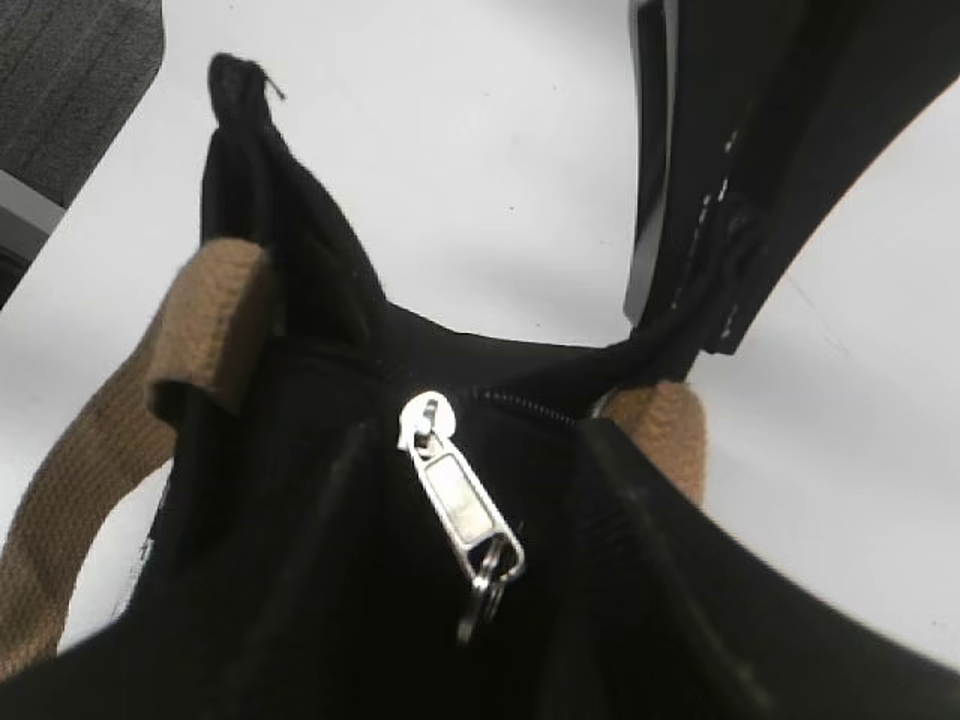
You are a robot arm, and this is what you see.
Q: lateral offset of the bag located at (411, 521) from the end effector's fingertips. The horizontal offset in the image from the tool tip to the bag located at (411, 521) is 1.1 cm left.
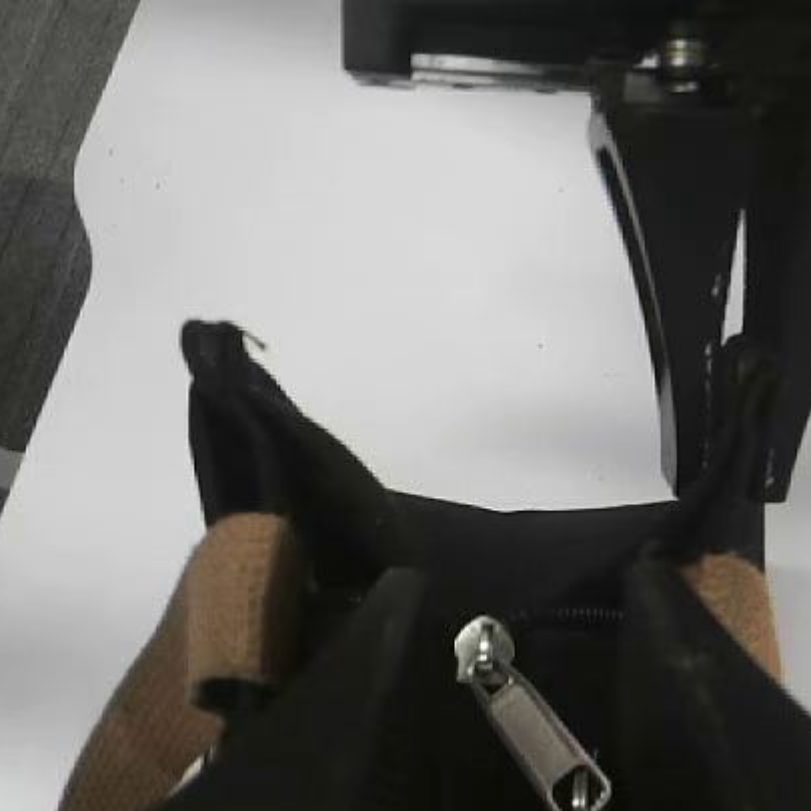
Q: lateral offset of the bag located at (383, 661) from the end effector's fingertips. The horizontal offset in the image from the tool tip to the bag located at (383, 661) is 1.4 cm left.
